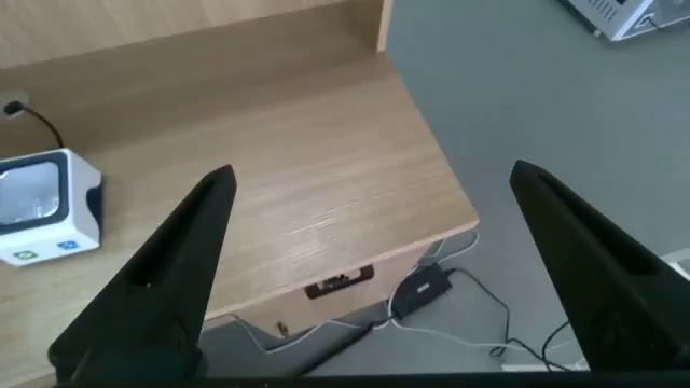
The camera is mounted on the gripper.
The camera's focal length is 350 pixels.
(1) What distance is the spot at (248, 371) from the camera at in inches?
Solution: Depth: 39.8 inches.
